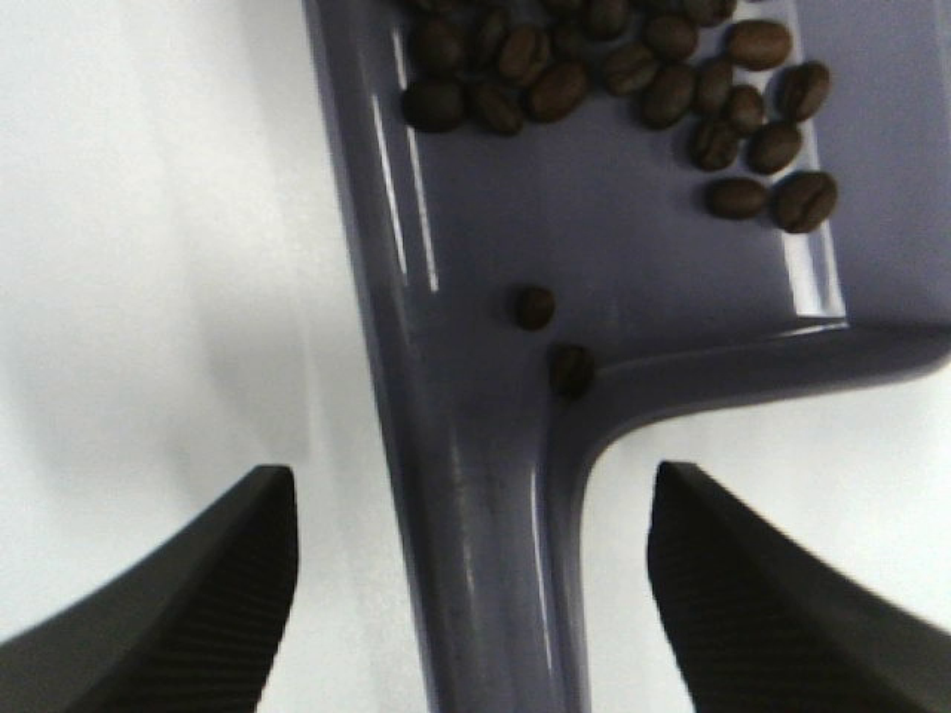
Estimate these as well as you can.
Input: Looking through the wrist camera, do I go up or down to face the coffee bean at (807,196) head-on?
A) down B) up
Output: B)
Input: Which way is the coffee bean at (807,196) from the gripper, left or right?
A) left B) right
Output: B)
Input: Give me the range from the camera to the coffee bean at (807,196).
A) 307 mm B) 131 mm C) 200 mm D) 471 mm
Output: B)
